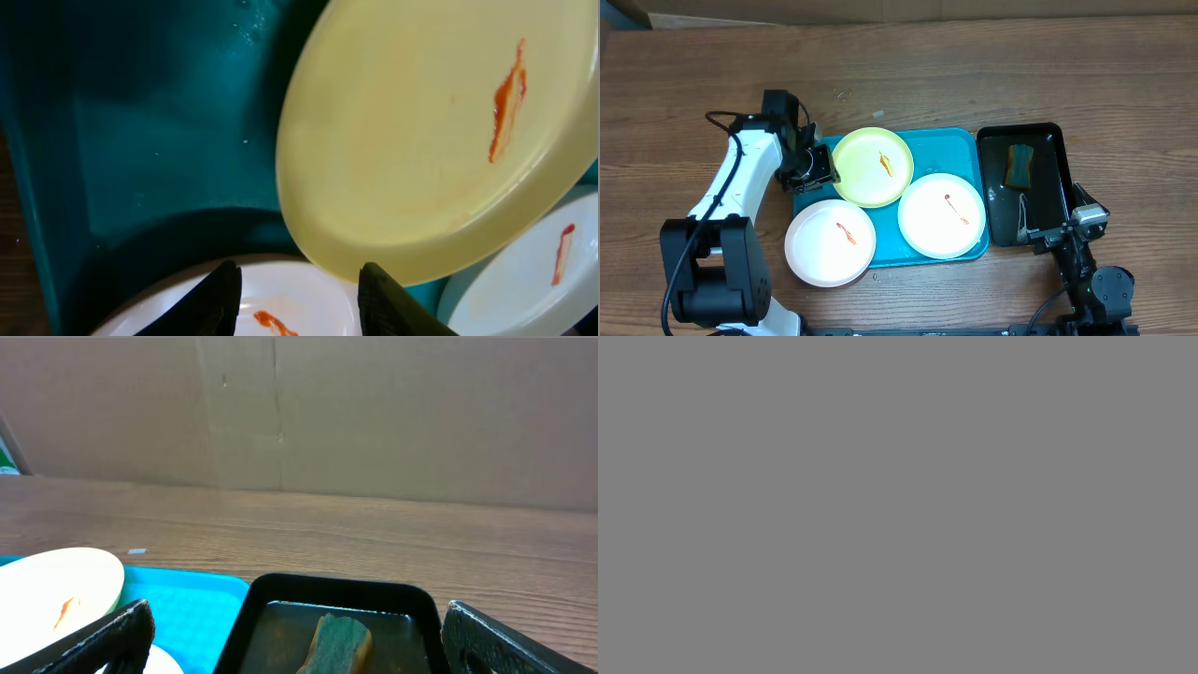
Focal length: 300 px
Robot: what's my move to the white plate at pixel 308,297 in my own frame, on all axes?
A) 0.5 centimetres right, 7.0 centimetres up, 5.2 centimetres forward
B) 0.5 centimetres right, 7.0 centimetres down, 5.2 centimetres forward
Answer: B)
